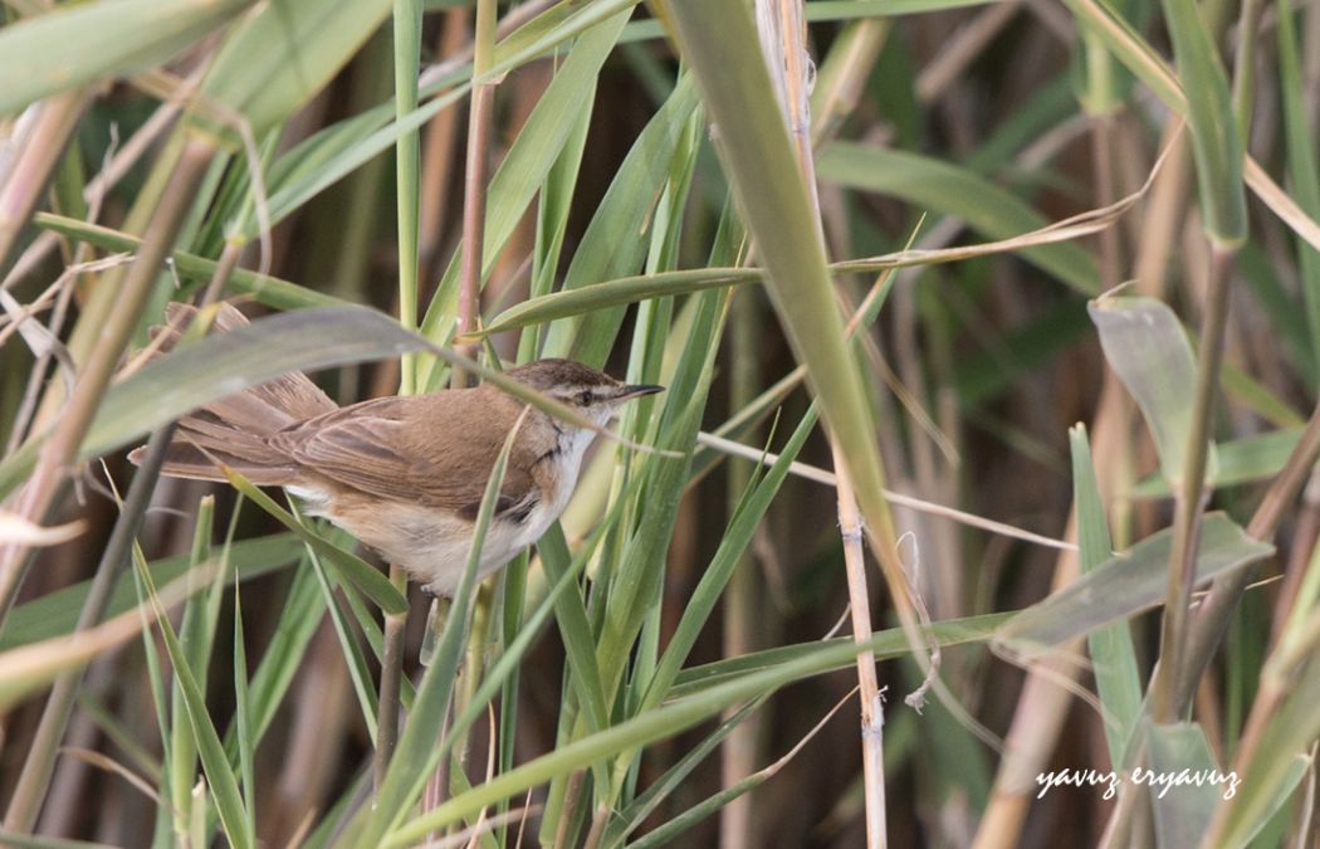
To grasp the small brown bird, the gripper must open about 46mm.
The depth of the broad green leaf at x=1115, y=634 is 471mm.
